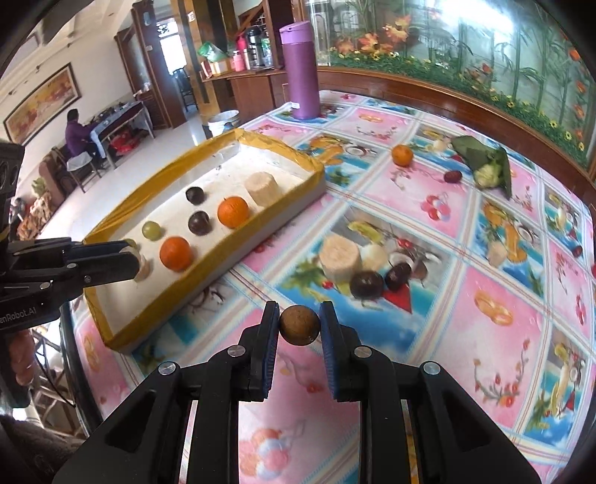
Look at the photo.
Measured from the camera, the farther of the red date at [453, 176] and the small brown round fruit at [300, 325] is the red date.
Of pixel [459, 250] and pixel [337, 132], the one nearer the lens is pixel [459, 250].
From where the picture was taken, pixel [373, 235] is about 8.6in away.
Looking through the camera, pixel [181, 199] is about 11.6in away.
Seen from the camera, pixel [283, 357] lies at a depth of 6.2in.
Pixel [279, 105] is at a depth of 51.4in.
In camera coordinates, pixel [300, 364] has a depth of 6.0in.
